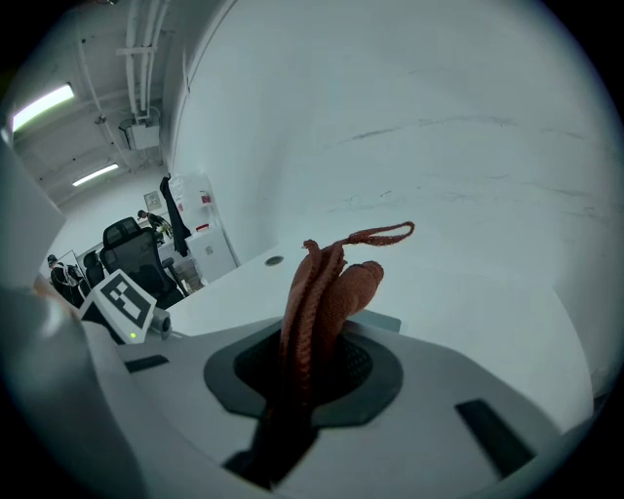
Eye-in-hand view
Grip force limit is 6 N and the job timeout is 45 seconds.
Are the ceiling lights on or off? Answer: On
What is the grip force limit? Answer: 6 N
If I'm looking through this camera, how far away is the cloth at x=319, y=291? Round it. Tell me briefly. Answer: Depth: 8 centimetres.
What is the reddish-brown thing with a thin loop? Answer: A bunched-up cloth
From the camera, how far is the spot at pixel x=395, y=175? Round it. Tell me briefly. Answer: Somewhere near 27 centimetres.
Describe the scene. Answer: A gripper holds a bunched reddish-brown cloth above a white table beside a white wall. To the left is a room with office chairs, people in the background, and long ceiling lights.
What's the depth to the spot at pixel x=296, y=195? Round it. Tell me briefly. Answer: About 47 centimetres.
